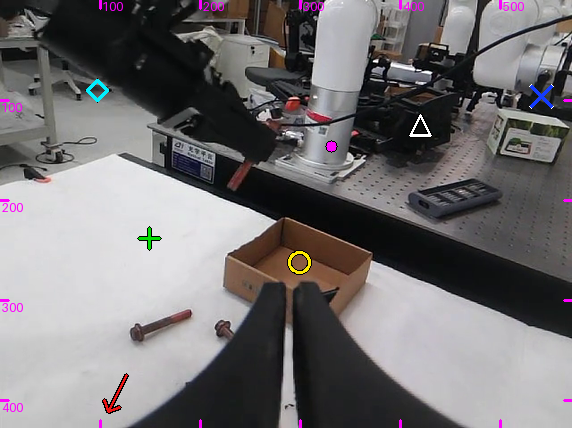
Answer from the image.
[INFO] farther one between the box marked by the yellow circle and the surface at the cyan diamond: The surface at the cyan diamond
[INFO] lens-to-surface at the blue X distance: 0.674 meters
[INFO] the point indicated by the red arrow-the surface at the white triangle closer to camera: The point indicated by the red arrow
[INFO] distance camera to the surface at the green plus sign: 0.687 meters
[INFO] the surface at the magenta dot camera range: 0.800 meters
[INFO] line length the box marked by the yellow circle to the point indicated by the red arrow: 0.331 meters
